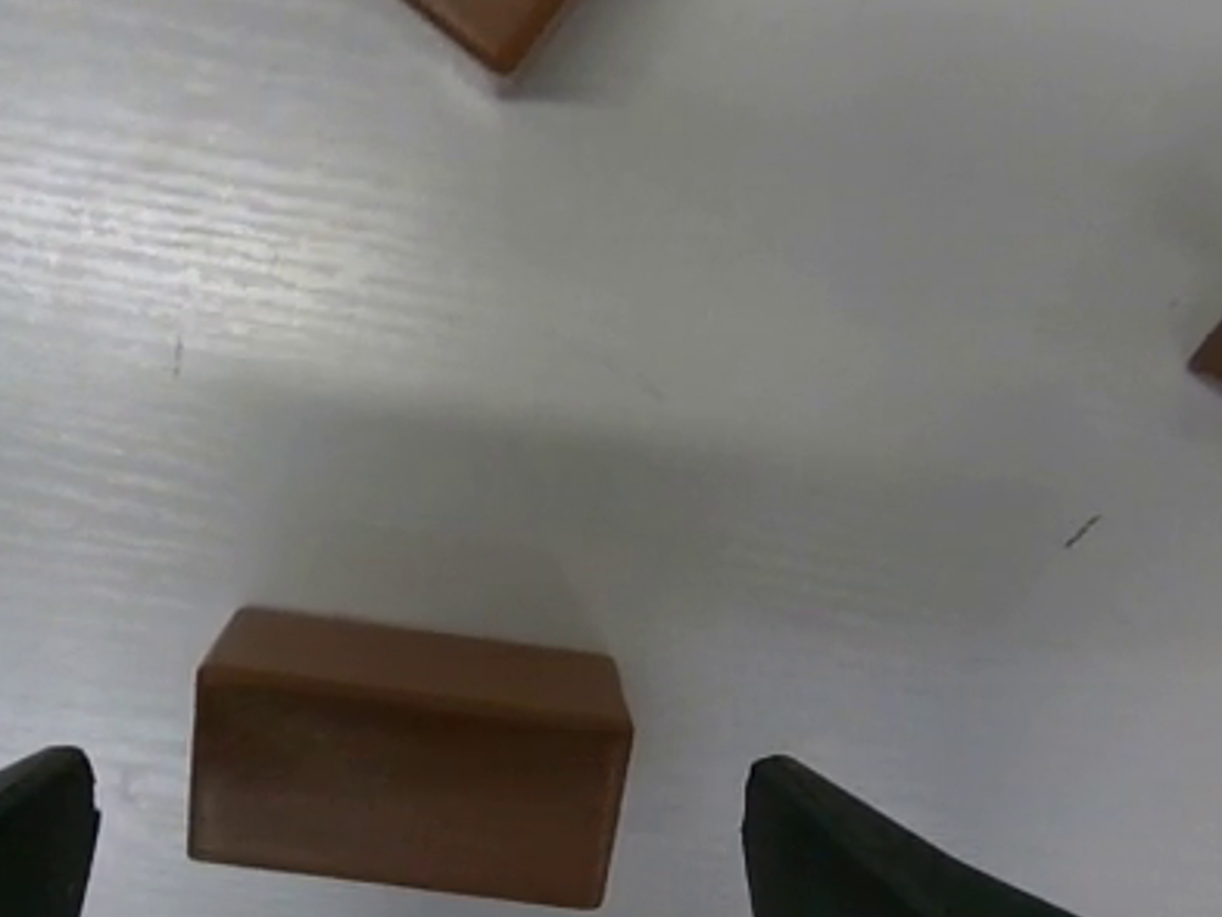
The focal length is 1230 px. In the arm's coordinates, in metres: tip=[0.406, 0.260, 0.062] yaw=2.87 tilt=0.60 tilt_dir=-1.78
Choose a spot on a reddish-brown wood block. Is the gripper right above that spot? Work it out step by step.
Reddish-brown wood block: pixel (360, 750)
Spot straight below the gripper: (423, 734)
Offset right in the picture ≈ -0.009 m
Offset up in the picture ≈ -0.002 m
Picture right, in the arm's axes = (cos(yaw), sin(yaw)) = (cos(2.87), sin(2.87)) = (-0.963, 0.268)
Picture up, in the arm's axes = (-sin(yaw), cos(yaw)) = (-0.268, -0.963)
Move = offset right × picture right + offset up × picture up = -0.009 × (-0.963, 0.268) + (-0.002) × (-0.268, -0.963) = (0.009, 0.000) m
Goal = tip + move = (0.406, 0.260) + (0.009, 0.000) = (0.415, 0.260) m
Length of the move = √(0.009² + 0.000²) = 0.009 m
Lined up (within 0.02 m)? 0.009 < 0.02, so yes
